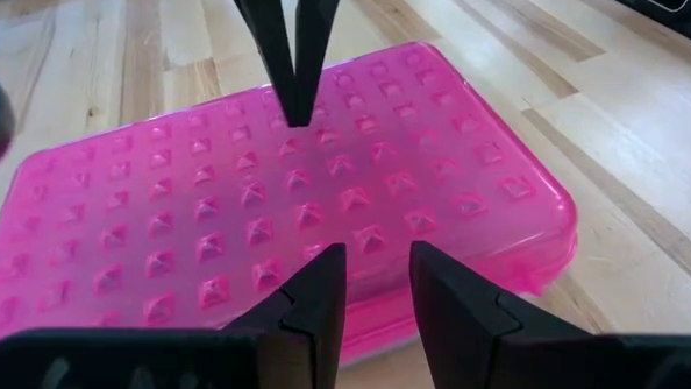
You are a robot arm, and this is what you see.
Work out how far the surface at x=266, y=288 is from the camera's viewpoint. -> about 11.4 centimeters
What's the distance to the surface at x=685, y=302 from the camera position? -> about 15.5 centimeters
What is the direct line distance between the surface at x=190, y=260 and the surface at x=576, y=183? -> about 19.0 centimeters
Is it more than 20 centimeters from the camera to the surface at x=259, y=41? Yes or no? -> no
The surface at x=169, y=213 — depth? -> about 13.6 centimeters
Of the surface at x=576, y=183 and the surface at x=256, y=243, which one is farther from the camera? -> the surface at x=576, y=183
